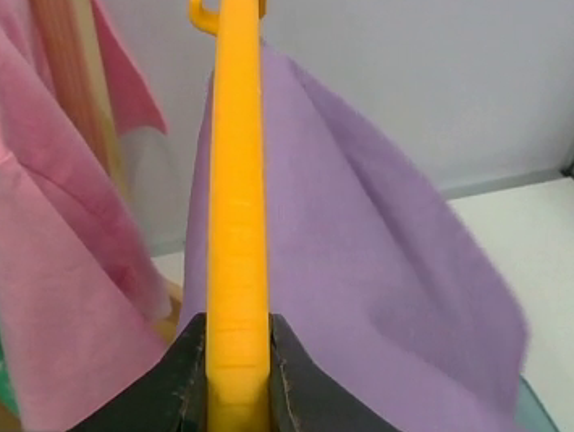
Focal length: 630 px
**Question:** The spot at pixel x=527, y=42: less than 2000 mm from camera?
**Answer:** yep

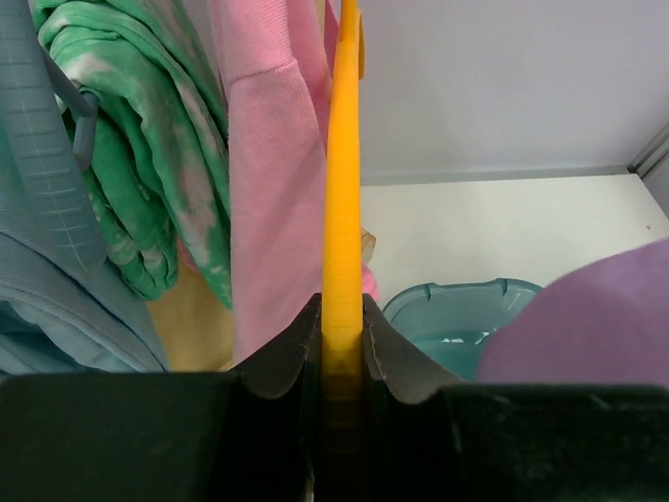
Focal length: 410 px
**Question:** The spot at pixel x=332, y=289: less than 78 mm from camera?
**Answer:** nope

